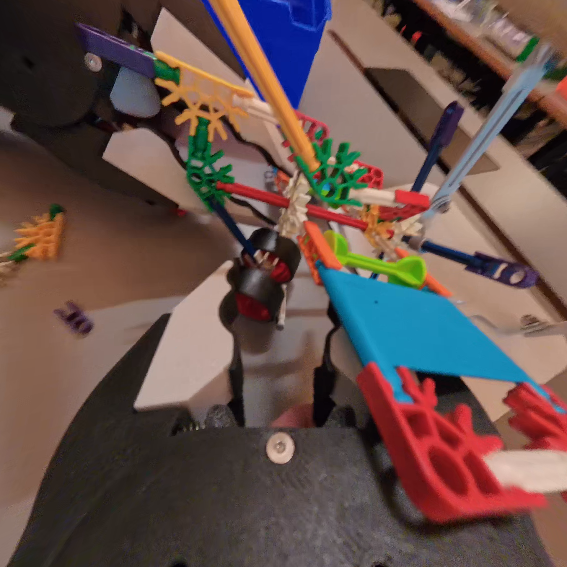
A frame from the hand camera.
Any idea how far the point at x=27, y=327 is from the point at x=135, y=350 (cm)?
=> Estimated: 13.7 cm.
What distance is the point at x=444, y=366 from the camera at (cm)?
=> Somewhere near 6.0 cm.
i need the depth for the point at x=64, y=204
I need it in cm.
=> Looks like 19.0 cm.
how far away is the point at x=535, y=79 from the camera in this shot
I need it in cm.
=> Approximately 13.7 cm.
In terms of distance to the camera, which is greater: the point at x=27, y=327 or the point at x=135, y=350?
=> I think the point at x=27, y=327.
